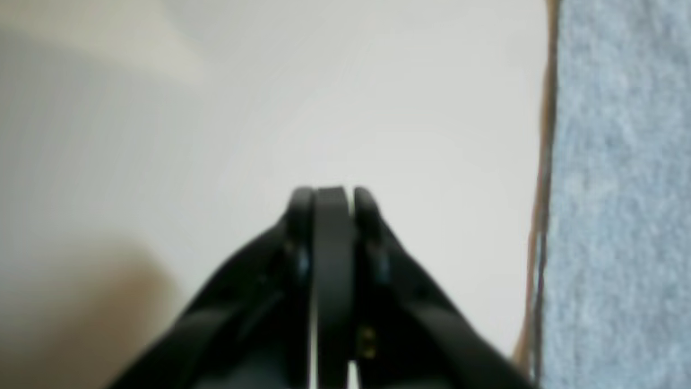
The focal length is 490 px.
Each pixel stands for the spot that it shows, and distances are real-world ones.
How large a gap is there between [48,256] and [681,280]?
0.978 feet

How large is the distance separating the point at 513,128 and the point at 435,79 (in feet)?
0.15

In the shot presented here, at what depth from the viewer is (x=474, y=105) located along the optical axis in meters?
0.23

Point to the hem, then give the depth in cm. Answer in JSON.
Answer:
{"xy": [553, 178], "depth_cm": 20.9}

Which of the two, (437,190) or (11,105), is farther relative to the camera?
(11,105)

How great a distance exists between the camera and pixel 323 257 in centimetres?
9.4

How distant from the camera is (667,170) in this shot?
0.20 meters

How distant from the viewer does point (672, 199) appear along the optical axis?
7.72 inches

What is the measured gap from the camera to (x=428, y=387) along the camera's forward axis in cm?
7.2

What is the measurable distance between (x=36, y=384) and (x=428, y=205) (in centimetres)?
21.3

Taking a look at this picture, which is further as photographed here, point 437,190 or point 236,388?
point 437,190

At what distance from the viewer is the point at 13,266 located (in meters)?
0.26

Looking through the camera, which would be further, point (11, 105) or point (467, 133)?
point (11, 105)

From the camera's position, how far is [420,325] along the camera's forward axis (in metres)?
0.07

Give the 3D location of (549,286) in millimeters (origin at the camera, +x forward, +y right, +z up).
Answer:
(193, 80, -37)

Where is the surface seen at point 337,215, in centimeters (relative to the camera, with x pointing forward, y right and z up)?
(10.4, -0.2, -0.5)

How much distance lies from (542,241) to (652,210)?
0.04m

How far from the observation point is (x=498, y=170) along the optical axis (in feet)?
0.71
